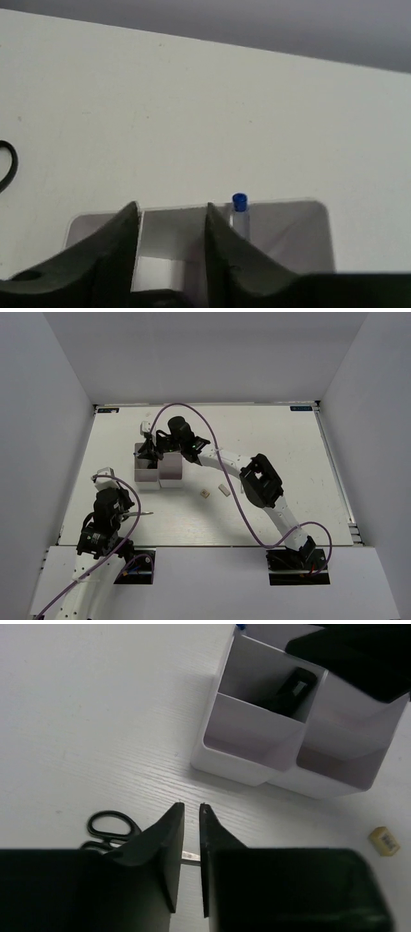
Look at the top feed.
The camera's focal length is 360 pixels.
**Quick one: depth of the spot at x=148, y=192? Report lengths in centimetres. Return JSON.**
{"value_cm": 32.7}

**Answer this for the image: the blue-capped pen seen at x=239, y=206 closer to the camera than the spot at x=162, y=77? Return JSON.**
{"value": true}

**How far from the camera would you say the spot at x=248, y=215 is? Report lengths in centimetres. Return JSON.**
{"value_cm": 20.3}

**Along the viewing direction, how far away is the spot at x=66, y=36? Report lengths in centimetres. Return JSON.**
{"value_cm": 41.7}

**The spot at x=264, y=276 and the spot at x=142, y=200: how much farther off is the second one? Report lengths in centimetres. Return JSON.**
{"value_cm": 24.4}

**I want to know how far the spot at x=177, y=193 is from the camera. Report lengths in centimetres. Return JSON.**
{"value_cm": 33.1}

**how far apart the blue-capped pen seen at x=239, y=206 and the spot at x=162, y=77
Report lengths in centimetres. Return JSON.**
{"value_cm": 24.7}

